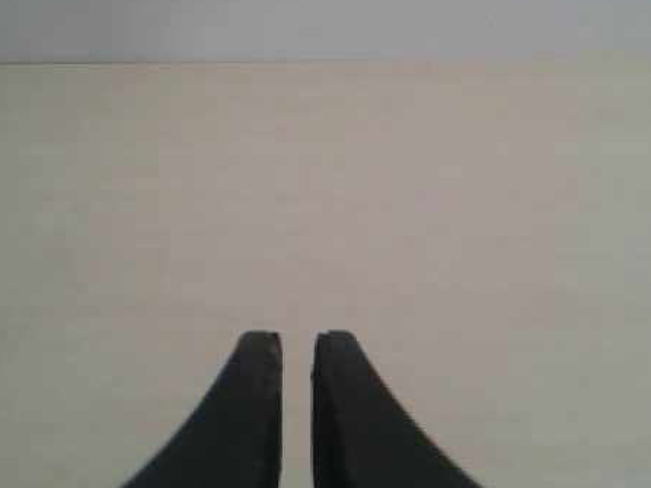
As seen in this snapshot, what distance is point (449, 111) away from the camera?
0.578m

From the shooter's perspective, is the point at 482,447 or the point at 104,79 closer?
the point at 482,447

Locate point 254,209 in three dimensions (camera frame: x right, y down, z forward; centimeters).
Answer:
(-4.7, -2.3, 47.3)

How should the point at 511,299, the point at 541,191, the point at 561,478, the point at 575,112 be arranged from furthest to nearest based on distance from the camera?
1. the point at 575,112
2. the point at 541,191
3. the point at 511,299
4. the point at 561,478

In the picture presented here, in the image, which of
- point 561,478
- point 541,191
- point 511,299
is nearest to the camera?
point 561,478

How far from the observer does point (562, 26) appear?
64.0cm

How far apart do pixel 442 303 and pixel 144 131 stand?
0.284 meters

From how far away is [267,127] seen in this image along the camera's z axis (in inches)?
22.10

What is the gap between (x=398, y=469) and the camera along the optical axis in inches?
3.12

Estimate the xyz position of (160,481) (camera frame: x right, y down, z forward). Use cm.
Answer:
(-1.7, 2.4, 7.6)

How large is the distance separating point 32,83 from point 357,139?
306 millimetres

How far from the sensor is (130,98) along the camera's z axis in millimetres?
603

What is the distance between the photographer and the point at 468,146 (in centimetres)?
53.5

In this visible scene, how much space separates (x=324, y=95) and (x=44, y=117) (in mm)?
233

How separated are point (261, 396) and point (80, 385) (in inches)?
11.43

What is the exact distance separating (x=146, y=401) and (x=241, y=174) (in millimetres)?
202

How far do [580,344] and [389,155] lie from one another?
0.204m

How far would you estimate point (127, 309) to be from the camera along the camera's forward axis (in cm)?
39.9

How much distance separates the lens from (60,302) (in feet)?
1.324

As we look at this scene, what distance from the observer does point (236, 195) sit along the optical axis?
1.592 ft

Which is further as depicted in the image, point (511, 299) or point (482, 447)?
point (511, 299)

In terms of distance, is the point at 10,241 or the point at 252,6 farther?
the point at 252,6

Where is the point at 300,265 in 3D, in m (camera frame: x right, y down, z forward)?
(-0.015, 0.013, 0.428)
